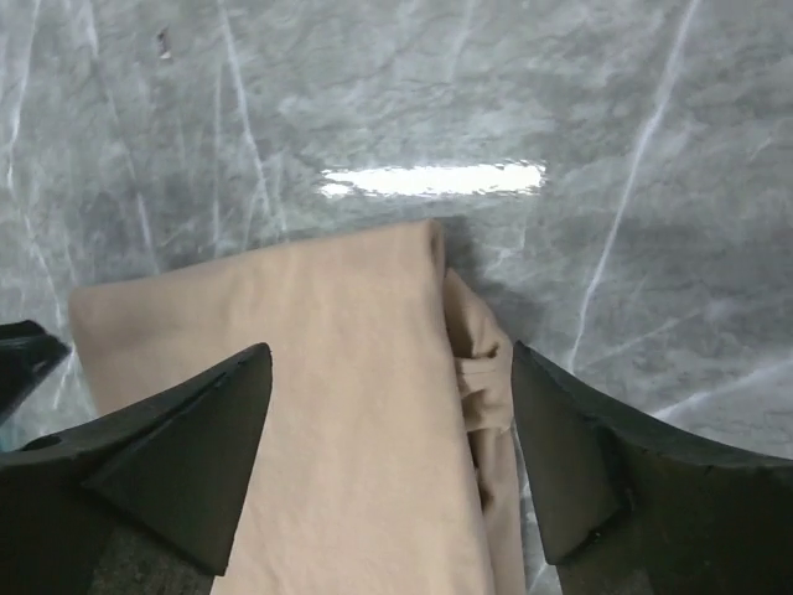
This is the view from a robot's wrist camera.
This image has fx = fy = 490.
**Question:** Quick one: fingertip distance to the tan cloth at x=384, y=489?
**Answer:** about 101mm

